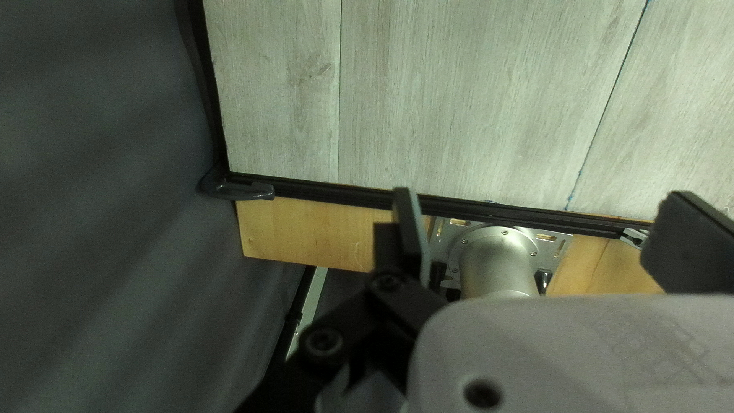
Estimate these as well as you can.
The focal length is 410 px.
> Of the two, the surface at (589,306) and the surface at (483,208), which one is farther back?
the surface at (483,208)
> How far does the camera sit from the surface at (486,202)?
55.6 centimetres
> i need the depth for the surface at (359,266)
65.1 centimetres
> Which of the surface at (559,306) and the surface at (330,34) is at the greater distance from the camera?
the surface at (330,34)
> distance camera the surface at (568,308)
7.9 centimetres
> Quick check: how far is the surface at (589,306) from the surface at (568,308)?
0.4 centimetres
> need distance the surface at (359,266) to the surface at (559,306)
57.8 centimetres
